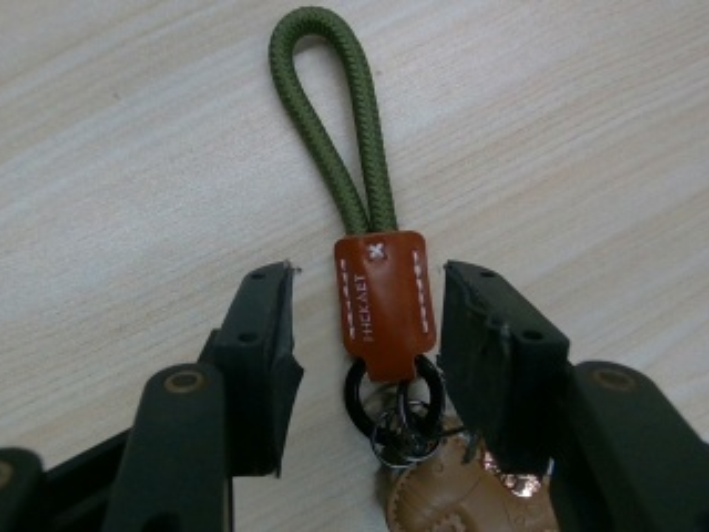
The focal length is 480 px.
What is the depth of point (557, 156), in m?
0.145
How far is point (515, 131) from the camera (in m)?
0.144
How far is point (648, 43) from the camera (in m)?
0.150
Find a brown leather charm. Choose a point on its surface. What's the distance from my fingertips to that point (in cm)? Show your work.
Where the fingertips would meet: at (371, 298), depth ≈ 11.4 cm
Brown leather charm: at (386, 315), depth ≈ 12.5 cm
Ahead = object depth − fingertip depth = 12.5 − 11.4 = 1.1 cm
Right of the fingertips ≈ 0.5 cm
Down from the fingertips ≈ 0.5 cm
Straight-line distance = √(ahead² + right² + down²) = √(1.1² + 0.5² + 0.5²) = 1.3 cm
